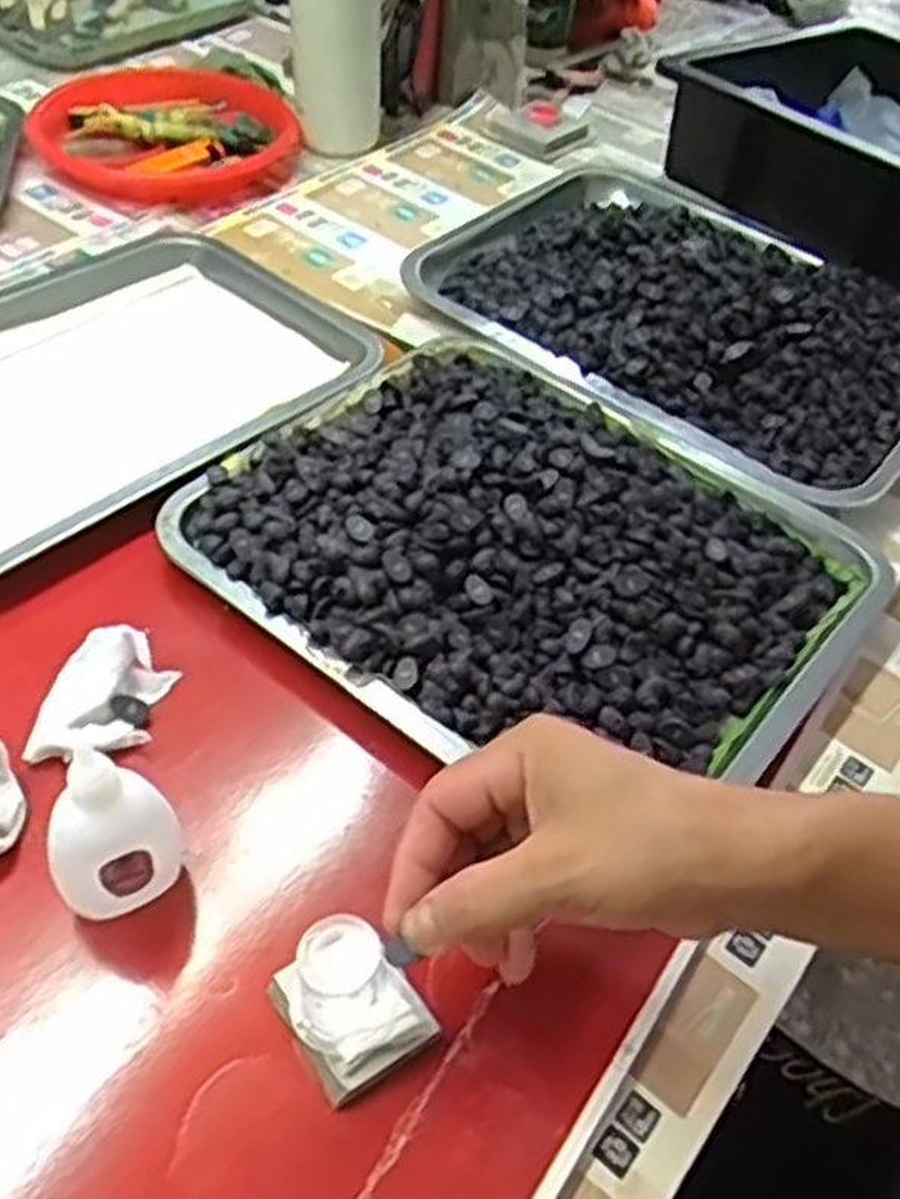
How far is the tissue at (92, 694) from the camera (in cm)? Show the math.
Edges: (134, 627), (66, 760)
Actual size ~ 6.5 cm
Apparent size = sqrt((134 - 66)**2 + (760 - 627)**2) = 149 px
Focal length ~ 1050 px
Depth = focal length * actual size / apparent size = 1050 * 6.5 / 149 = 45.8 cm
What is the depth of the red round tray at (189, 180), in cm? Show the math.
Edges: (25, 127), (303, 145)
Actual size ~ 22.7 cm
Apparent size = sqrt((303 - 25)**2 + (145 - 127)**2) = 279 px
Depth = focal length * actual size / apparent size = 1050 * 22.7 / 279 = 85.4 cm
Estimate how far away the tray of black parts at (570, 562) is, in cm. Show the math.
Edges: (228, 456), (788, 743)
Actual size ~ 32.2 cm
Apparent size = sqrt((788 - 228)**2 + (743 - 456)**2) = 629 px
Depth = focal length * actual size / apparent size = 1050 * 32.2 / 629 = 53.8 cm
